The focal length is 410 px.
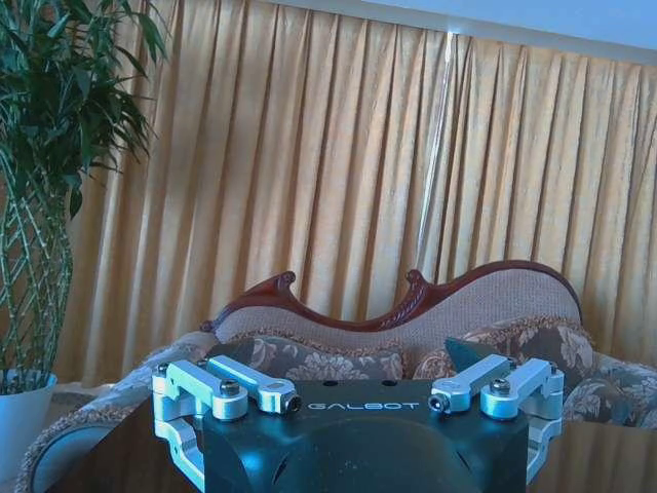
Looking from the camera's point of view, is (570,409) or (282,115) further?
(282,115)

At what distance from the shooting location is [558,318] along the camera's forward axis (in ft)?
5.155

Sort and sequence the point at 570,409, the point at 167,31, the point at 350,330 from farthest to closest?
the point at 167,31
the point at 350,330
the point at 570,409

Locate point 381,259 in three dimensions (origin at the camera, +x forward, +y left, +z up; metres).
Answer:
(2.302, -0.290, -0.044)

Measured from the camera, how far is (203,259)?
7.490ft

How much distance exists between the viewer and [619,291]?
239.9 cm

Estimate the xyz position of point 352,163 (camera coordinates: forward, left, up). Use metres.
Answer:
(2.292, -0.127, 0.496)

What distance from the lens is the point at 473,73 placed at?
235.2 cm

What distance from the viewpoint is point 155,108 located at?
87.45 inches

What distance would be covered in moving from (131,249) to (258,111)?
3.407ft

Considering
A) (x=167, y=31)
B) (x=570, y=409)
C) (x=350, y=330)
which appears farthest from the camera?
(x=167, y=31)

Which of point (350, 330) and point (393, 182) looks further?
point (393, 182)

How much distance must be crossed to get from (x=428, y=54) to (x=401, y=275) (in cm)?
127.1

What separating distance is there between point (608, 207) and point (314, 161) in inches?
70.26

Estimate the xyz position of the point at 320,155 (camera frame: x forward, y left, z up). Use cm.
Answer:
(228.3, 5.3, 54.1)

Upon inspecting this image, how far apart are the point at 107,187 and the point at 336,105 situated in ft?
4.420

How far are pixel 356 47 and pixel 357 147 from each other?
0.566m

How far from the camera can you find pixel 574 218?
238.9cm

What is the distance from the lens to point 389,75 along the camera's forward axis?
2.301m

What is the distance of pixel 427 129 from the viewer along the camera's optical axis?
91.04 inches

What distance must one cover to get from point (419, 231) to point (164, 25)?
1.821m

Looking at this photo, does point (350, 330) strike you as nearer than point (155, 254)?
Yes

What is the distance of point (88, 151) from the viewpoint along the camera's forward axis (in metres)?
1.477
